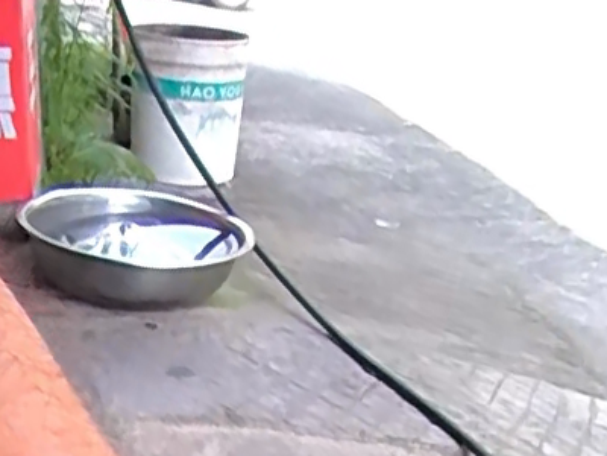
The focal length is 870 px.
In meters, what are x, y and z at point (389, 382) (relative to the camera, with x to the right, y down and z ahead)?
(0.116, 0.209, 1.184)

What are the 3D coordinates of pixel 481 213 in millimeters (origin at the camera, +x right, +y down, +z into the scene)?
(455, -37, 2239)

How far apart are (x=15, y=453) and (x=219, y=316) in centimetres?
112.4

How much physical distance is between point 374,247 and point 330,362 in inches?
25.20

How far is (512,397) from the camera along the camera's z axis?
4.203 feet

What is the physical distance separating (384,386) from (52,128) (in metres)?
0.932

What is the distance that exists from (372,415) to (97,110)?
1.311m

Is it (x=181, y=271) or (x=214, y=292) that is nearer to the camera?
(x=181, y=271)

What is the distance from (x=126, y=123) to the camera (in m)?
2.155

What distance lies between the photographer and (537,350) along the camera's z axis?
1554 mm

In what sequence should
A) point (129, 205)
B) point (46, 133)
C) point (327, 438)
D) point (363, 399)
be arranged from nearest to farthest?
point (327, 438) < point (363, 399) < point (129, 205) < point (46, 133)

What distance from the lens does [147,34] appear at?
2.172m

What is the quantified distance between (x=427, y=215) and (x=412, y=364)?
106.0 cm

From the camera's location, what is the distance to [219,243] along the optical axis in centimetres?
139.6

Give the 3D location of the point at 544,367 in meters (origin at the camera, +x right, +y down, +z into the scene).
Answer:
(0.407, 0.235, 1.487)

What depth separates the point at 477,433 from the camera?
1123mm

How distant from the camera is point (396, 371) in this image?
1.260 m

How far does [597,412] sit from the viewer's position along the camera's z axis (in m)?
1.367

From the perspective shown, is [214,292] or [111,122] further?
[111,122]

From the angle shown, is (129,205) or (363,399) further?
(129,205)

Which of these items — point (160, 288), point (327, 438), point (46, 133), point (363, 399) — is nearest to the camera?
point (327, 438)

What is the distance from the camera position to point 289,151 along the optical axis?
261.4 centimetres

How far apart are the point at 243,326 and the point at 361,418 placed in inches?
10.75
